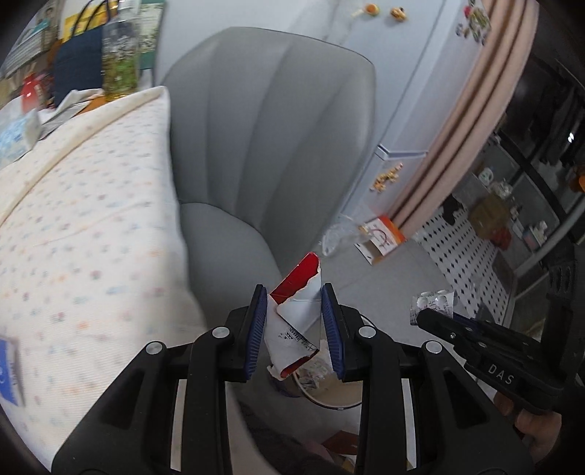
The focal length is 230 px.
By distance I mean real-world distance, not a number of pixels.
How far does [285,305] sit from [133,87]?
0.519 meters

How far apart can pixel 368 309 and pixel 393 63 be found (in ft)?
3.490

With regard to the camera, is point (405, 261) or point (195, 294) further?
point (405, 261)

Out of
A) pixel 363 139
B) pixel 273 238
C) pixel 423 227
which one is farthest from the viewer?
pixel 423 227

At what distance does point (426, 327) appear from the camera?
5.91 inches

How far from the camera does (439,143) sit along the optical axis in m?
0.914

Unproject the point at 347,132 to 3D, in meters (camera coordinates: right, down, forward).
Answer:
(0.087, -0.162, 0.324)

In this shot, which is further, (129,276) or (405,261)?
(405,261)

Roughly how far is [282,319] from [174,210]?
0.153 m

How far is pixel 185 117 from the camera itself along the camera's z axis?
416 mm

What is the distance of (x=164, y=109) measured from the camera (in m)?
0.304

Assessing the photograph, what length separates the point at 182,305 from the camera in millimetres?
137

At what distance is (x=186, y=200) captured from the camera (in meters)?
0.551

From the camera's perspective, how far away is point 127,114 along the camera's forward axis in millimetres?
259

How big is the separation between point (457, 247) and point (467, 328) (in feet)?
6.297

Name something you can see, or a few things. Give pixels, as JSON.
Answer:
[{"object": "dotted cloth", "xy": [84, 205]}, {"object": "blue packet", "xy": [9, 369]}]

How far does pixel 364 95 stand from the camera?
1.011 feet

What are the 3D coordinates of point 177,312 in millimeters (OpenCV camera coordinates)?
(-77, 52, 129)
